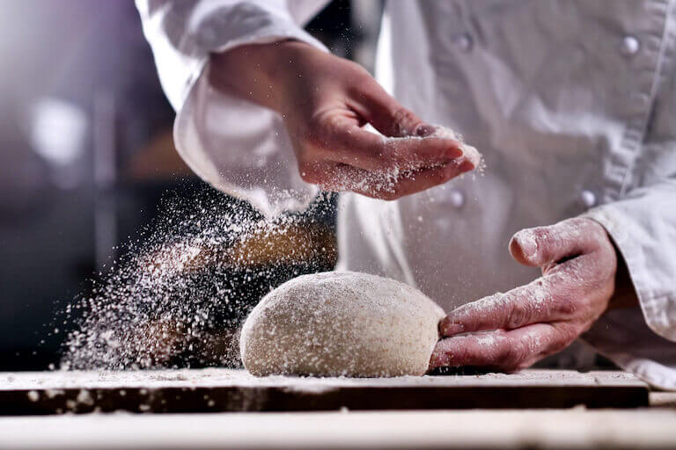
Not the pixel distance, the real one: how far is the flour dusted dough at column 341, row 327 from point column 597, row 50?
[A] 41.5 cm [B] 19.9 cm
Answer:
A
Depth to the flour dusted dough at column 341, row 327, please.
[A] 74.8 cm [B] 37.6 cm
Answer:
A
Quick one: depth of point column 597, row 50?
[A] 95.4 cm [B] 201.7 cm [C] 45.1 cm
Answer:
A
please estimate depth for point column 485, row 329
[A] 78.0 cm [B] 27.1 cm [C] 16.0 cm [D] 46.0 cm
Answer:
A
If I drew a straight line from point column 339, row 352 to point column 479, row 344, how long would it be?
[A] 3.9 cm [B] 11.7 cm [C] 8.1 cm [D] 5.6 cm
Answer:
B
Estimate the distance from the camera to point column 479, row 344.
[A] 77.3 cm [B] 41.9 cm
Answer:
A
distance camera point column 339, row 352
[A] 52.4 cm [B] 37.0 cm [C] 105.0 cm [D] 74.2 cm
Answer:
D
